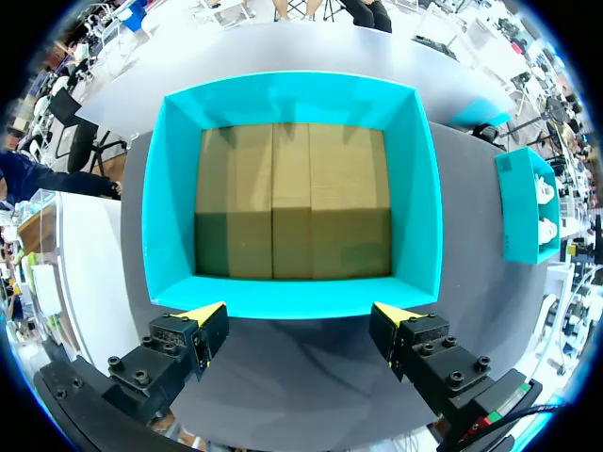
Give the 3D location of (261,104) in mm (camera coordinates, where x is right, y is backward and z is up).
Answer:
(-62, -272, 203)

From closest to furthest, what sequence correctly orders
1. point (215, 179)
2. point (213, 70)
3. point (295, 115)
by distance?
point (295, 115) < point (215, 179) < point (213, 70)

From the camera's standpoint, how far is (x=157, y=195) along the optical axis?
219mm

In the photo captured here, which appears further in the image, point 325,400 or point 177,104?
point 325,400

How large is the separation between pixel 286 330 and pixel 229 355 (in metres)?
0.142

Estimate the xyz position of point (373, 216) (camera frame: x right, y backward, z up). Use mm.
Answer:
(129, -333, 25)

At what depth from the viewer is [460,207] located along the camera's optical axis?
0.340 meters

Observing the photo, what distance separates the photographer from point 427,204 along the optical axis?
0.222 meters

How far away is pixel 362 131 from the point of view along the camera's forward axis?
331mm

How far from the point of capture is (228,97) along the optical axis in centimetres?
24.2

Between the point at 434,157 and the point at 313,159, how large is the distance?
201mm

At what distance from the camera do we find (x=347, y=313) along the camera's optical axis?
0.198 metres

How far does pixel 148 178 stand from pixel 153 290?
0.477 feet

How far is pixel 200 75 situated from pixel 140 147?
0.289 meters

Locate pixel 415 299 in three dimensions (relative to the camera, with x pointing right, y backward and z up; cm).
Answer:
(14.0, -20.4, -8.5)

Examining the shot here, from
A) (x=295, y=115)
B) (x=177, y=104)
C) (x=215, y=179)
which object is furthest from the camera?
(x=215, y=179)

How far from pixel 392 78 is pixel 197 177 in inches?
24.57

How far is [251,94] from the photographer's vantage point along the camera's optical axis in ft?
0.798

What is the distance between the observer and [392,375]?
340mm

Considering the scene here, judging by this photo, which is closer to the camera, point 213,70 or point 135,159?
point 135,159

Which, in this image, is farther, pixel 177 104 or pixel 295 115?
pixel 295 115

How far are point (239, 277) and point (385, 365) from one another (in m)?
0.369

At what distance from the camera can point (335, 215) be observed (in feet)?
1.089
